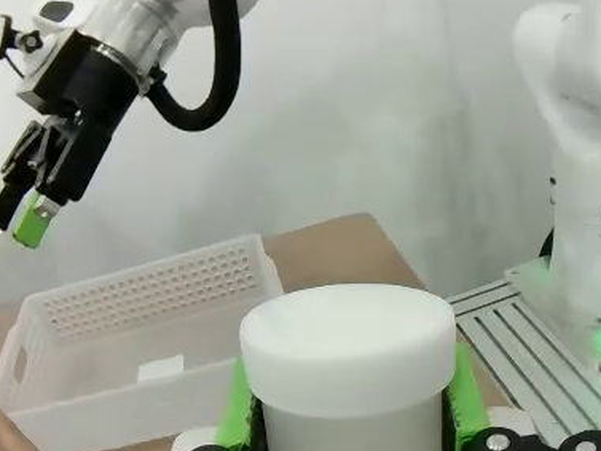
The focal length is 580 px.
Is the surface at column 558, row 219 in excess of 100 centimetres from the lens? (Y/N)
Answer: N
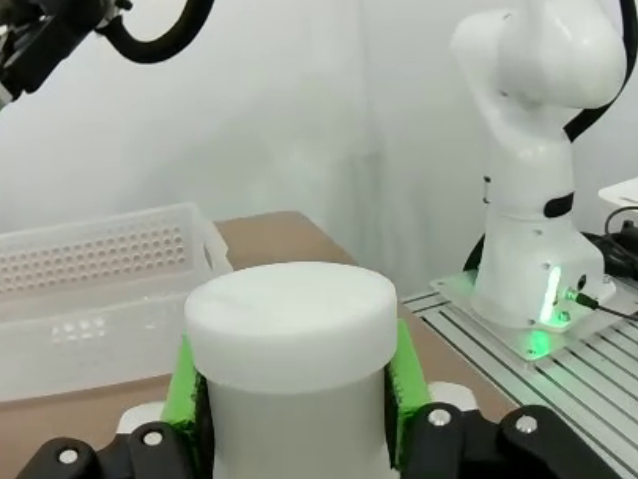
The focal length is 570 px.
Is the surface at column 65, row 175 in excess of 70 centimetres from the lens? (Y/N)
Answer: Y
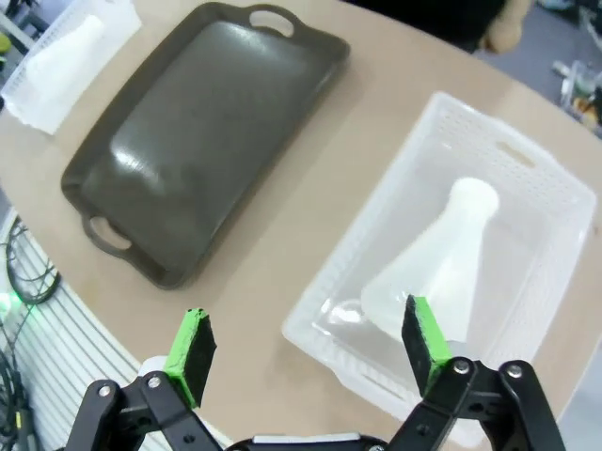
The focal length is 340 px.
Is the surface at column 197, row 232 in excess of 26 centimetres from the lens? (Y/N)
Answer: Y
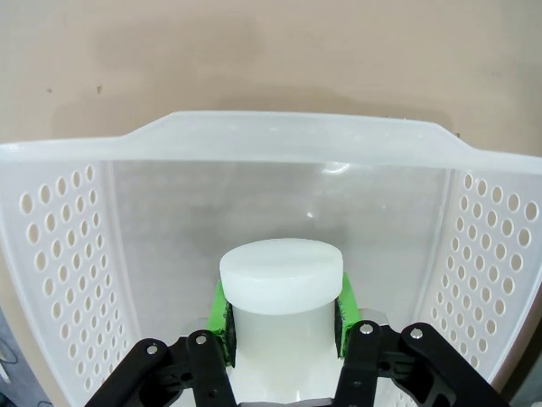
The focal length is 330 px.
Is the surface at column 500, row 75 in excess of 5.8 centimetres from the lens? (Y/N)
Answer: Y
